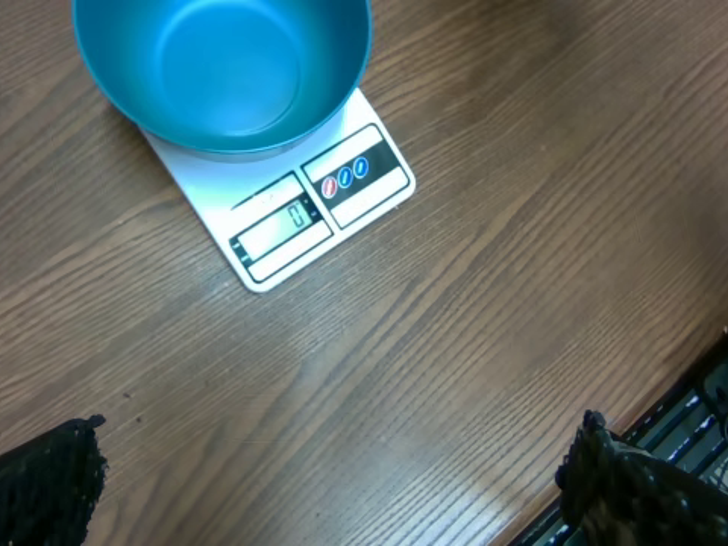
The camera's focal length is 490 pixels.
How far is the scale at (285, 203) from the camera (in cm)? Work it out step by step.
Actual size: about 15.1 cm
Edges: (200, 217), (369, 106)
Size in the image = sqrt((369 - 200)^2 + (217 - 106)^2) = 202 px
Depth = focal length * actual size / size in the image = 490 * 15.1 / 202 = 36.6 cm
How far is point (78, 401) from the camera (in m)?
0.33
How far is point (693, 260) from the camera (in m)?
0.43
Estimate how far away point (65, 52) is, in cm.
36.3
